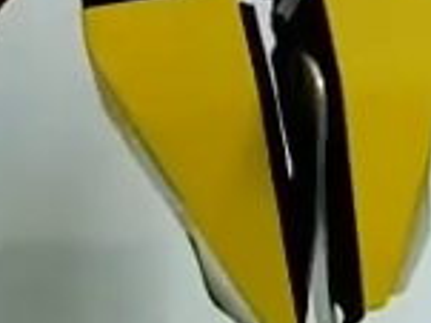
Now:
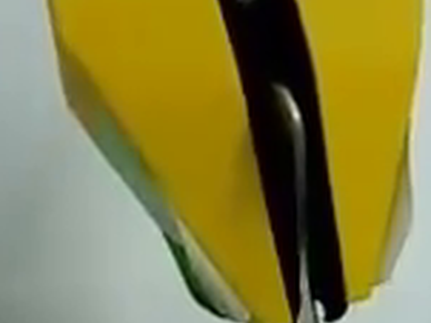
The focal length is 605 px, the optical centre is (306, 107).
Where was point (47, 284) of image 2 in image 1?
[170, 283]
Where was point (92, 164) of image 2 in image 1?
hidden
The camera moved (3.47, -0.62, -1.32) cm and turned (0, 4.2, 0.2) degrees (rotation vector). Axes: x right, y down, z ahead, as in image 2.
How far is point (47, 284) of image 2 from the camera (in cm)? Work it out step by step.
Same point in image 1: (170, 283)
Lens distortion: too large to triangulate
Depth: about 19.1 cm
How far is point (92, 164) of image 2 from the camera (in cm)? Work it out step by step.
Same point in image 1: hidden, so can't triangulate
Depth: about 24.0 cm
